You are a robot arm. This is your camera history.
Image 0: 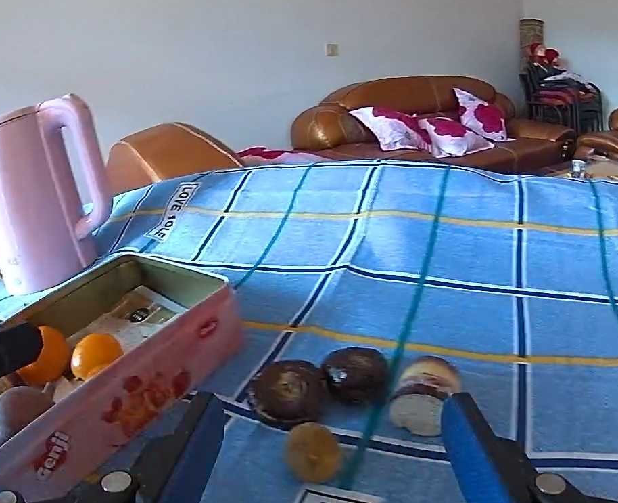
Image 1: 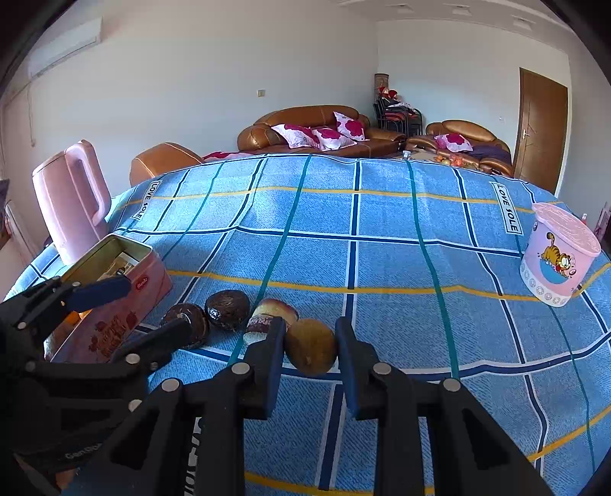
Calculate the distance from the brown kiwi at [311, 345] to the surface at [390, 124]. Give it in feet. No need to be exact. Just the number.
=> 13
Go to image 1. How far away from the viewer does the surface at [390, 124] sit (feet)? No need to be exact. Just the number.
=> 10
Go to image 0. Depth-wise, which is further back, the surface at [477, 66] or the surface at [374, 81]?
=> surface at [477, 66]
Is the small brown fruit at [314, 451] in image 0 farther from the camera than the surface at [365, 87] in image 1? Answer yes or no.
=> No
